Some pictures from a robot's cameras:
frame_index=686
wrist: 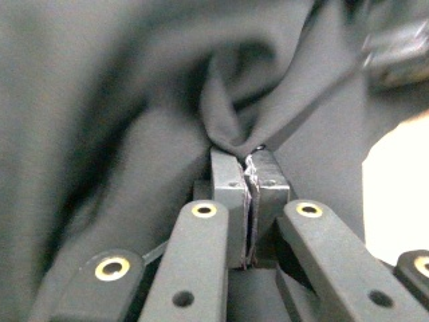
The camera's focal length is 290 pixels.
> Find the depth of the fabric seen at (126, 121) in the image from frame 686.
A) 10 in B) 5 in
B
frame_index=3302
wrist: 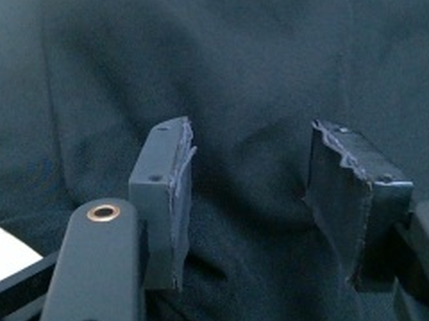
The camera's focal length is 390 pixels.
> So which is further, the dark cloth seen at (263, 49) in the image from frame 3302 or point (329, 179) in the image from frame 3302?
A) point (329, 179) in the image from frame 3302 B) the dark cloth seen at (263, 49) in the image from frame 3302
B
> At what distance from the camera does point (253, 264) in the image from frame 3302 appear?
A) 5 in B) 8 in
A
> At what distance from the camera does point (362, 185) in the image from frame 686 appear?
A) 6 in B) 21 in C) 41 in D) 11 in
A
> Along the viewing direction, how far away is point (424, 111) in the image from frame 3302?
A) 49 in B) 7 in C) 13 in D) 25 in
B
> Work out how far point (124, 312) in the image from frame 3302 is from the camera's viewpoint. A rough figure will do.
2 in
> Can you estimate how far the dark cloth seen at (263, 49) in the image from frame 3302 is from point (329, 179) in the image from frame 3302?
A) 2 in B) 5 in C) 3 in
C
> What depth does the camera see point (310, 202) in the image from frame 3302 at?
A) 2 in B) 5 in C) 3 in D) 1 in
B
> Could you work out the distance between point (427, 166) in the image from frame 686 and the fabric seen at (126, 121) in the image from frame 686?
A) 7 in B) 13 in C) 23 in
A
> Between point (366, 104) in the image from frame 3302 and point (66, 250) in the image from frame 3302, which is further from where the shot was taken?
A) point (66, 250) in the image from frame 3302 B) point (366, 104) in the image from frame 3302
B
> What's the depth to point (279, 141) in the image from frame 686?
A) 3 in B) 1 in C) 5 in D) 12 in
C
